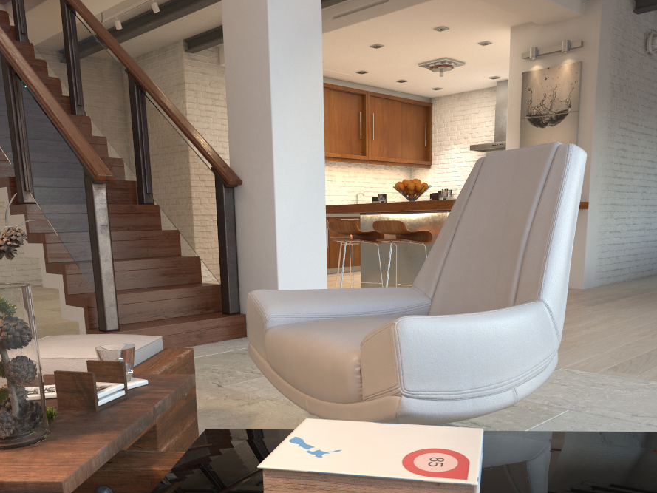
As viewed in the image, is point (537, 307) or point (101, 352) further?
point (537, 307)

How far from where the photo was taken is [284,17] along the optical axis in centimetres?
419

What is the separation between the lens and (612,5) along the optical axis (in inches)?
279

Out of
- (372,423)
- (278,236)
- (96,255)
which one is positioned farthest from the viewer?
(278,236)

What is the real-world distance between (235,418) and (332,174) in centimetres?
833

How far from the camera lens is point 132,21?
7.84m

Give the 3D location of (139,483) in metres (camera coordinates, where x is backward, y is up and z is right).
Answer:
(-1.18, -0.45, -0.36)

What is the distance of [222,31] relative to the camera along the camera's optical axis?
8.23m

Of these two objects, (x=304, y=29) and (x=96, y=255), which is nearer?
(x=96, y=255)

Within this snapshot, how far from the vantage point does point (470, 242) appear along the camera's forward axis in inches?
92.0

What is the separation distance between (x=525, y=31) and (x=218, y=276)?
484 cm

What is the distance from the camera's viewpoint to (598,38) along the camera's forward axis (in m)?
6.93

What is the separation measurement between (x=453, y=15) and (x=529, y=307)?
5.93 meters

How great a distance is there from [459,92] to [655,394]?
29.9 feet

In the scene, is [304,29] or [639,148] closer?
[304,29]

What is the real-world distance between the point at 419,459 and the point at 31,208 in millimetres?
4089

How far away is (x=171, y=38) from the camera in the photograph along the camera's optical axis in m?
8.67

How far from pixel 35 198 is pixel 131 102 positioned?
113 centimetres

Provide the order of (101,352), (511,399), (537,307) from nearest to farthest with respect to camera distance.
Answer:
1. (101,352)
2. (511,399)
3. (537,307)

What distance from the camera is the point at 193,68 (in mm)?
8802

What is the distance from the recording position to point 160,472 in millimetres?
1173

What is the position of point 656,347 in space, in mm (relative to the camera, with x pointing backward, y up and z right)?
(-3768, -590, 1945)

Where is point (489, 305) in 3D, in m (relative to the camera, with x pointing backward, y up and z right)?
(-2.16, -0.20, 0.54)
